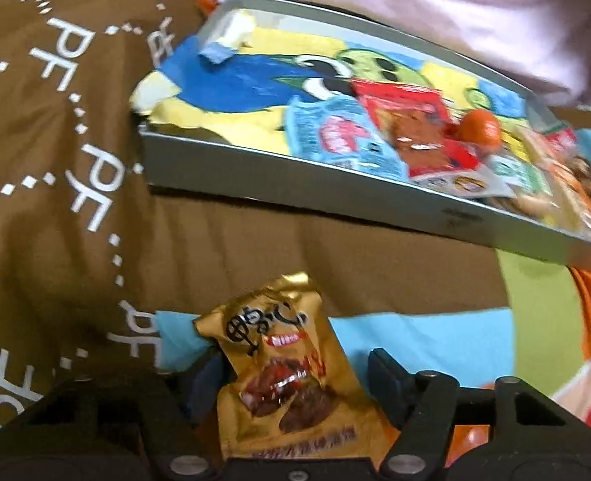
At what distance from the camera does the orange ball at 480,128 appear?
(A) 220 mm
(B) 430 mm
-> A
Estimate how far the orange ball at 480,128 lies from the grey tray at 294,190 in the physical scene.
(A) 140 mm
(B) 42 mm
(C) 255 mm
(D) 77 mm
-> A
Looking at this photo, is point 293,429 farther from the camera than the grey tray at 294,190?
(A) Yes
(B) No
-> B
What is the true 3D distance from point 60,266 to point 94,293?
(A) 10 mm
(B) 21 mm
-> B
